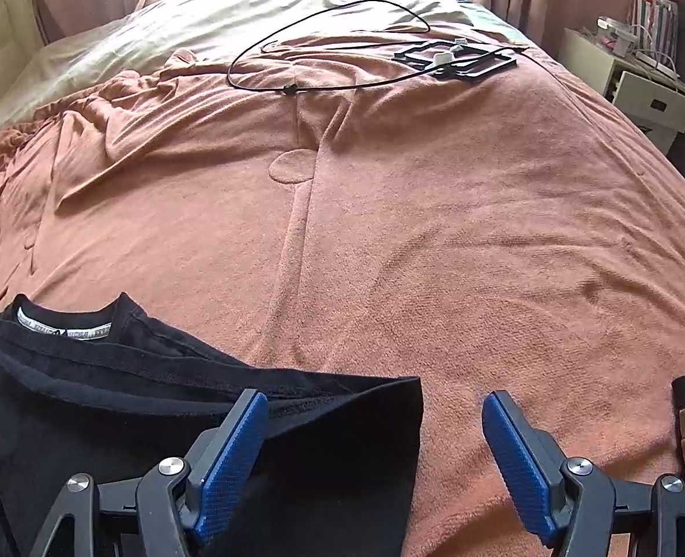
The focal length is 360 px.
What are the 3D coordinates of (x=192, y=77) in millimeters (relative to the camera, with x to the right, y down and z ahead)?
(-280, -368, 565)

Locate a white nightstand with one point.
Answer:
(639, 80)

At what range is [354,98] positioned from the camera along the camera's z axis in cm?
42.3

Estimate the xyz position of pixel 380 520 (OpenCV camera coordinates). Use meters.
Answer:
(0.018, 0.133, 0.172)

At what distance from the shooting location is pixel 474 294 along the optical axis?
282 mm

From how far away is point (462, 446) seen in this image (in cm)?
20.3

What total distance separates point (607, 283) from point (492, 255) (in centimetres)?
11.2

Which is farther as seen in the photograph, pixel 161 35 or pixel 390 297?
pixel 161 35

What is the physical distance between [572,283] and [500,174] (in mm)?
149

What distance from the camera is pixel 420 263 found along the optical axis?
303mm

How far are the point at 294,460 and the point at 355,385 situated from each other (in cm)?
5.9

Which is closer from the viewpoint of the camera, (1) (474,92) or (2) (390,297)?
(2) (390,297)

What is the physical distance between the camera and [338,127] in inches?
16.37

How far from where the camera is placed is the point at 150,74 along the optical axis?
0.656 meters

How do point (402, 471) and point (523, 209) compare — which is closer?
point (402, 471)

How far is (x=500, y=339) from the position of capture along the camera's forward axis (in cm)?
25.4

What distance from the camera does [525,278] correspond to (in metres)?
0.286

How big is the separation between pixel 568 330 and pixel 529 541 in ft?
0.541
